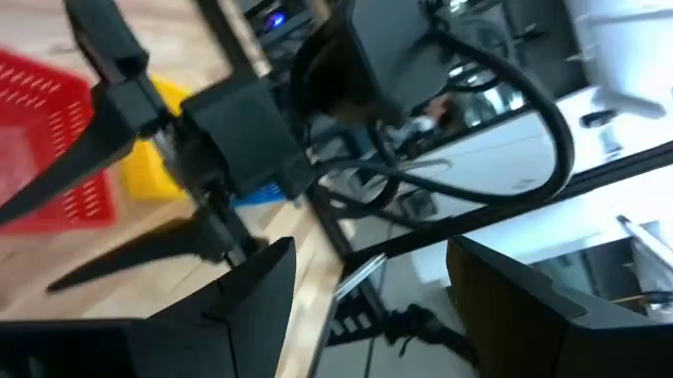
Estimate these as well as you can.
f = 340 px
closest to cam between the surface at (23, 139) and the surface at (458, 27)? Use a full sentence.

Of the two, the surface at (23, 139) and the surface at (458, 27), the one nearest the camera is the surface at (458, 27).

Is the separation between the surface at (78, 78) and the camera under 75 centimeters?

yes

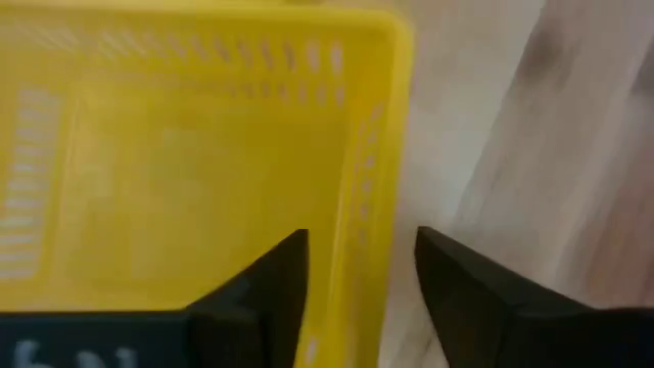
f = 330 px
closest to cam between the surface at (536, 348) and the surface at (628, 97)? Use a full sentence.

Of the two, the surface at (536, 348) and the surface at (628, 97), the one nearest the camera is the surface at (536, 348).

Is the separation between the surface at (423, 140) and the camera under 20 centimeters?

yes

